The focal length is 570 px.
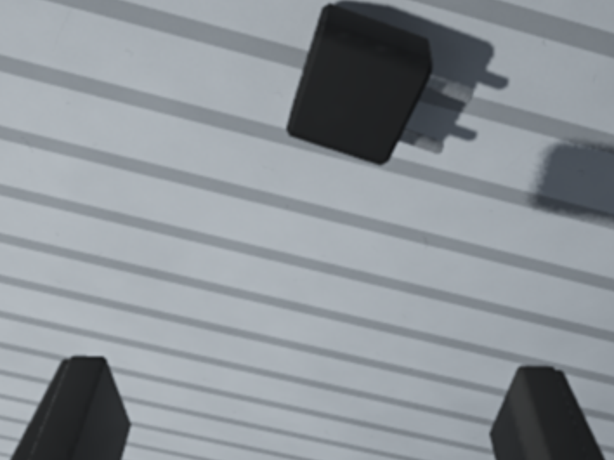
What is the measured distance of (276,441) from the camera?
0.338m

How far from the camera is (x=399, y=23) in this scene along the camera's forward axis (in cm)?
17.5

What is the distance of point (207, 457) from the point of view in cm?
36.1

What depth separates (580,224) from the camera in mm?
213

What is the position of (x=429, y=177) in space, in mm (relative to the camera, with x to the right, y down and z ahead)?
(44, -18, 207)

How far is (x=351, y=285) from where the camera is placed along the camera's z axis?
0.804 feet

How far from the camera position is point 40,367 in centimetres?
31.1

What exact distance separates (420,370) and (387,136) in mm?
147

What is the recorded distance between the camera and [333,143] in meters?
0.177

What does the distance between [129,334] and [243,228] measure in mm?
99

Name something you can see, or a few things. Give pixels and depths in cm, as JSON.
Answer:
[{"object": "plug", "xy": [365, 87], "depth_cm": 16.5}]

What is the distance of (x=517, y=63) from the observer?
0.178m

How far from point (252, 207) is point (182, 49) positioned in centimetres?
6.3

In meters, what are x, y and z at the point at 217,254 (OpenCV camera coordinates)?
(-0.038, 0.011, 0.241)
